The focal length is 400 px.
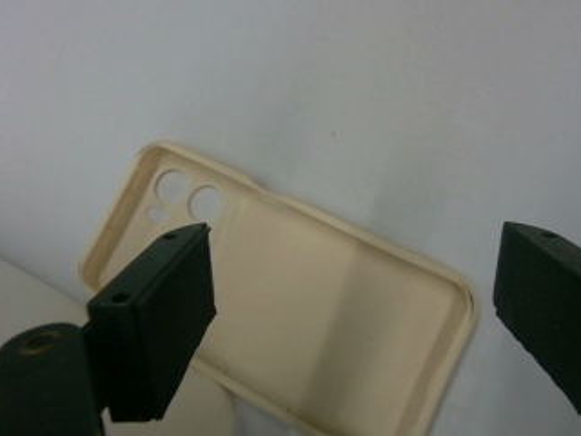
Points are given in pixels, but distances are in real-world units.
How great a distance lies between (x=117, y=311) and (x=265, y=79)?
15.7 centimetres

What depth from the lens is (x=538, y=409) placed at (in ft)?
0.457

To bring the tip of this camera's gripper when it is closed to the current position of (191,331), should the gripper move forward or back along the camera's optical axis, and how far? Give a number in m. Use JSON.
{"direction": "back", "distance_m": 0.026}

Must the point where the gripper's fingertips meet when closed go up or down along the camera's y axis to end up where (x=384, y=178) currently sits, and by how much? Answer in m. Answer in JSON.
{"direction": "up", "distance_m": 0.025}

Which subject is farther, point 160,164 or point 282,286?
point 160,164

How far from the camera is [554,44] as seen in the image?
163 mm

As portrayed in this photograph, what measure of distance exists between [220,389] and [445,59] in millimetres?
177

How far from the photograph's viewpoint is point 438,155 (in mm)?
168

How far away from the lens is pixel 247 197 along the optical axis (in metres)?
0.188

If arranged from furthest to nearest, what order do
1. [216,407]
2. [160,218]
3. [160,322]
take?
1. [160,218]
2. [216,407]
3. [160,322]

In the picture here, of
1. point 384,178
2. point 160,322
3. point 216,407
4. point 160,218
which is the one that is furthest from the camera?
point 160,218

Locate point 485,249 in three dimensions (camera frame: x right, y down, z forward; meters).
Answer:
(0.080, 0.013, 0.155)

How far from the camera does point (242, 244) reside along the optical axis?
184mm

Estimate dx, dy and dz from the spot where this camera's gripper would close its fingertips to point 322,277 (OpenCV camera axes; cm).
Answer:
(-0.5, 1.8, 5.9)

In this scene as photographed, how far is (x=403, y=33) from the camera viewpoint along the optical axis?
0.183m

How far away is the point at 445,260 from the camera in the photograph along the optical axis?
159 millimetres

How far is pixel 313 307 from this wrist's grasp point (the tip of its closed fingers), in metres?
0.066

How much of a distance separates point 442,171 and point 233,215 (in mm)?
96

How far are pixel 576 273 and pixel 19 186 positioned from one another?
0.842ft

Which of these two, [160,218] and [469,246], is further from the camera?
[160,218]

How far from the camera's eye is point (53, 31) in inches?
9.61

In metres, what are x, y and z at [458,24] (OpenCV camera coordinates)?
(0.078, -0.090, 0.177)

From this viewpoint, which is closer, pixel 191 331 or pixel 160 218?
pixel 191 331

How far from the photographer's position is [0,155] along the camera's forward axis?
0.771 ft

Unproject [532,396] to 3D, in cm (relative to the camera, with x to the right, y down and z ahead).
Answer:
(9.1, 6.8, 14.0)

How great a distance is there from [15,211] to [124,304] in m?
0.198

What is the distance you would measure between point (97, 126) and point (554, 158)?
0.225 m
